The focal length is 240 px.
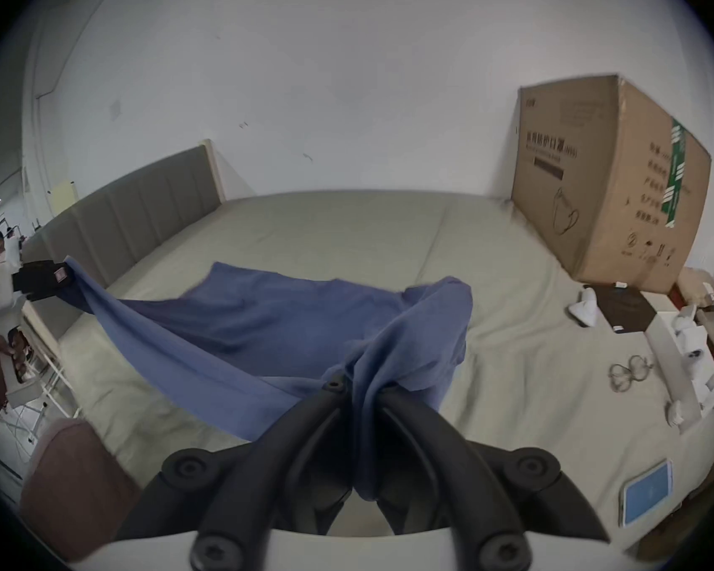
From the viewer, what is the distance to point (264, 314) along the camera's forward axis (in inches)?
15.51

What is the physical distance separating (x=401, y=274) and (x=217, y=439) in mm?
440

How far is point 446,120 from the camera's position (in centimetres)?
75.5

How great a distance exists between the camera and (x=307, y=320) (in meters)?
0.386

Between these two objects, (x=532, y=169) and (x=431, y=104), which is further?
(x=431, y=104)

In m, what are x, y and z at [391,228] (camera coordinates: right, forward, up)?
(0.099, 0.665, 0.162)

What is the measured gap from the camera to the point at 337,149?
935 millimetres

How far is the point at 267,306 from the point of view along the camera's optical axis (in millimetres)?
412

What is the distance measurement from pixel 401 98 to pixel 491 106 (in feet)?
1.202

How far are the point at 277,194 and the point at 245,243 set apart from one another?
53.9 centimetres

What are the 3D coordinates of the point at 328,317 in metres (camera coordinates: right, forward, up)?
(-0.048, 0.390, -0.053)

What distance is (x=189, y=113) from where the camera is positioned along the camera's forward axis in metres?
0.888

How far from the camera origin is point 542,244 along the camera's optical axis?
1.822 ft

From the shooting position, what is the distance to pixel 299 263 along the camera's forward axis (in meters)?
0.556

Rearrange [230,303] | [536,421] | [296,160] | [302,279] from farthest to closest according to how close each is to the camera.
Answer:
[296,160]
[302,279]
[230,303]
[536,421]

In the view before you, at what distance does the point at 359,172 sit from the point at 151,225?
965 millimetres

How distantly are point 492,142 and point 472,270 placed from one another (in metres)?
0.687

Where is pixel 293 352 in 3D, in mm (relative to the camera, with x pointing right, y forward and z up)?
(-94, 336, -100)

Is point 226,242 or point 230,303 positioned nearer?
point 230,303

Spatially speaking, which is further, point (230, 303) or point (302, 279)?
point (302, 279)

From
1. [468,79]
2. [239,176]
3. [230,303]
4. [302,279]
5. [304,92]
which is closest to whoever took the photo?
[230,303]

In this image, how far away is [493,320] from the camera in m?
0.369

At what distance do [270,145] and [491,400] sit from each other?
124.5 cm
